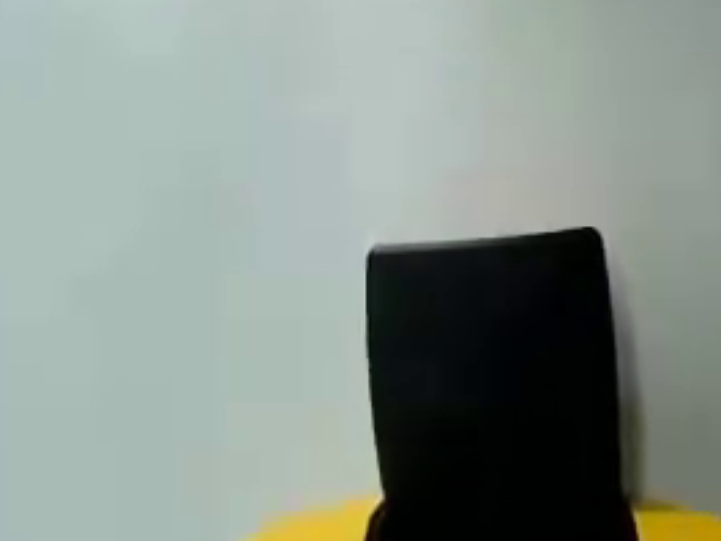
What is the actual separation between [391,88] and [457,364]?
0.096 metres

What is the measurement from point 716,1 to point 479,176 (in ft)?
0.333

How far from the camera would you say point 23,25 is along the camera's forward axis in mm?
237

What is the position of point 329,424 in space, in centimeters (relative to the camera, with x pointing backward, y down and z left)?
(-14.7, 4.0, 0.9)

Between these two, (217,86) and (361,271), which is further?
(217,86)

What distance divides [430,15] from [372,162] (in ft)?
0.178

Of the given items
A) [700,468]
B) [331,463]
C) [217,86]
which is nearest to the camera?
[700,468]

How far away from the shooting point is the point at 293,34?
184mm

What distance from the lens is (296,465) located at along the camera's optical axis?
147 mm

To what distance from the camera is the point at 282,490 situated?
0.146 metres

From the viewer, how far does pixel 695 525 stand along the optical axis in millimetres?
80

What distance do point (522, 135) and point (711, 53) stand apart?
67mm

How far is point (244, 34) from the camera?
19.0 centimetres

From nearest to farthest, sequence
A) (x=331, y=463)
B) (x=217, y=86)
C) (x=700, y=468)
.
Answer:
(x=700, y=468)
(x=331, y=463)
(x=217, y=86)

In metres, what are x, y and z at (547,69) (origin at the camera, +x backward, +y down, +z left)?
(-0.155, -0.059, -0.053)

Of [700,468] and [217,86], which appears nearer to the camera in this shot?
[700,468]

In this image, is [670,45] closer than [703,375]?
No

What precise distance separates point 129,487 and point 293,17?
16.0 cm

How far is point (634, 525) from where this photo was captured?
8.5cm

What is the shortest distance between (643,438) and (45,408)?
7.25 inches

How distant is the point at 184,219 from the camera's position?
0.175 metres

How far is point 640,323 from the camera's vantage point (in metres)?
0.131

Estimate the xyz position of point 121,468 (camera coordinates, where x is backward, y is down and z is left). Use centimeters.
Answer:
(-16.1, 6.1, 7.6)
